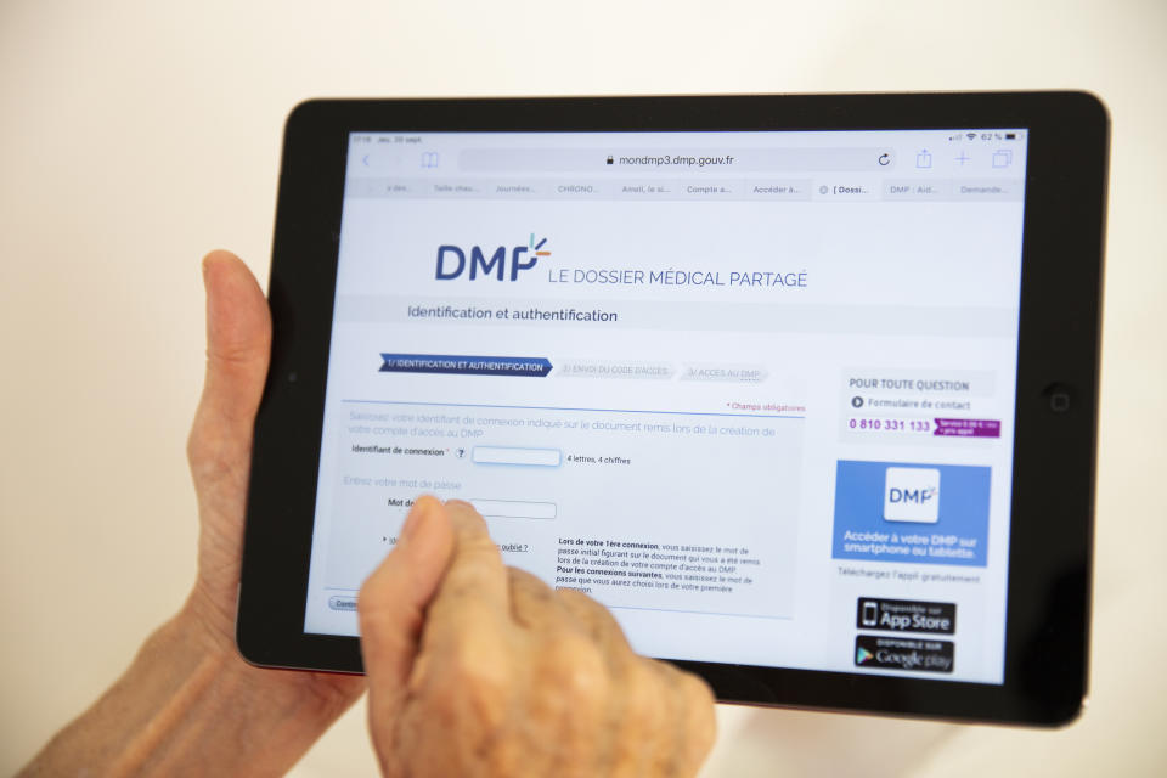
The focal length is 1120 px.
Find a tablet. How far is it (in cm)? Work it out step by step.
Position in the image: (700, 378)
Edges: (275, 330), (1089, 427)
Apparent span = √((1089 - 275)² + (427 - 330)²) = 820 px
Real span ≈ 23.8 cm
Distance from the camera = focal length × real span / apparent span = 1120 × 23.8 / 820 = 32.5 cm
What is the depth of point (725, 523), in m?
0.32
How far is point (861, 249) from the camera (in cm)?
32.2
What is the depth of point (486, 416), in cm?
33.2
